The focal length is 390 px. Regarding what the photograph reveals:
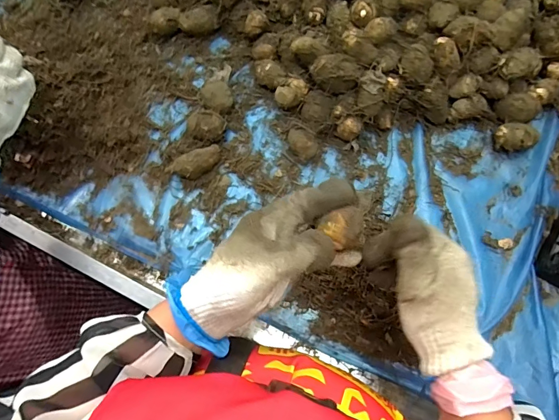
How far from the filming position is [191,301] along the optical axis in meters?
0.307

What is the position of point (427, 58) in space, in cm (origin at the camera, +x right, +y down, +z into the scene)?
(18.2, -18.5, 46.6)

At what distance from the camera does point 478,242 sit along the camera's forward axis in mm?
472

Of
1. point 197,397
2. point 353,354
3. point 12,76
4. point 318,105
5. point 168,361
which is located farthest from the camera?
point 318,105

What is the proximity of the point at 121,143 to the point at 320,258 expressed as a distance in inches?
13.30

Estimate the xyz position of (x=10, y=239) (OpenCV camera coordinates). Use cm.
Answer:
(-35.4, 3.9, 52.5)

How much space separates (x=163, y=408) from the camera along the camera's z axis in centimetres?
22.2

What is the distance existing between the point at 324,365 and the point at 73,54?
0.524 metres

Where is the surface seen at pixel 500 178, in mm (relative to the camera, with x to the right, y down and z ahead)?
(293, -42, 500)

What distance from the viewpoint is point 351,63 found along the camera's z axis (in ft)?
1.543

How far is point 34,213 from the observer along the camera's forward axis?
50.5 cm

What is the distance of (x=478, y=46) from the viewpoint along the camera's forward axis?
1.528 ft

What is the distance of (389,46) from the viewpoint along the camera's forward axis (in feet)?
1.581

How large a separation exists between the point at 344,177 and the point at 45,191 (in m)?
0.387

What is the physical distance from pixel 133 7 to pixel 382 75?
380 millimetres

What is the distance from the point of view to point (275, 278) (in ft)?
0.993

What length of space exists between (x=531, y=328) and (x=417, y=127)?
0.283 meters

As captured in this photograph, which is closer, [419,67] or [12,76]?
[12,76]

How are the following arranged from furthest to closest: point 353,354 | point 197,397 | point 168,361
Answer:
point 353,354 → point 168,361 → point 197,397

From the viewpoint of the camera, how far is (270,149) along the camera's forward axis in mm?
522

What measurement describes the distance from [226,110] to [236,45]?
0.390 ft

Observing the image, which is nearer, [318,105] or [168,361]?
[168,361]

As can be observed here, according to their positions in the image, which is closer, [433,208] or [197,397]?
[197,397]
